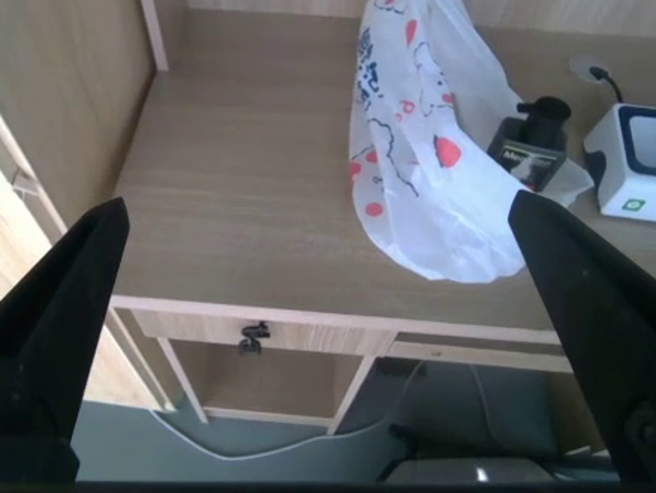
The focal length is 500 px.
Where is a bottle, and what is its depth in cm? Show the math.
Pixel: (529, 146)
Opposite edges: (512, 117), (564, 159)
Size in the image = √((564 − 512)² + (159 − 117)²) = 67 px
True size ≈ 5.7 cm
Depth = focal length × true size ÷ size in the image = 500 × 5.7 ÷ 67 = 42.5 cm
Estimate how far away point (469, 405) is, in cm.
103.9
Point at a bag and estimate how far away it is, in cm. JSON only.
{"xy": [432, 188], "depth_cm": 42.9}
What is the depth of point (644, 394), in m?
0.083
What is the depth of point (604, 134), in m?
0.513
